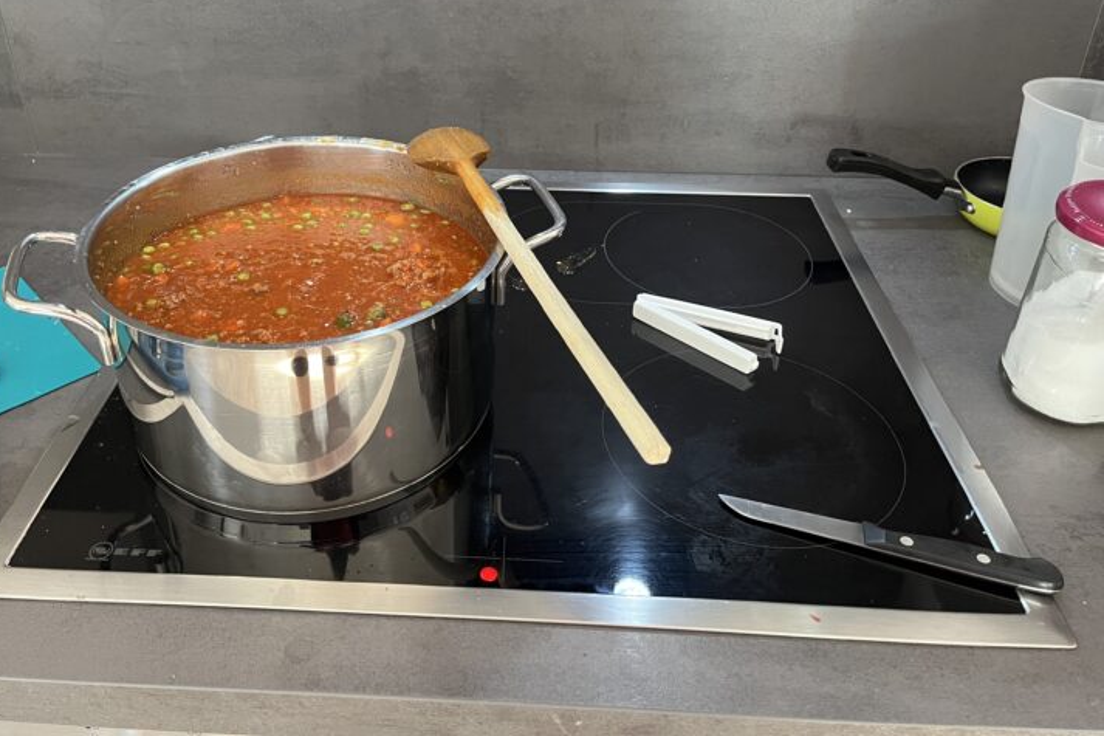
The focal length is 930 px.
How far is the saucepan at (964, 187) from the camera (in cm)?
85.8
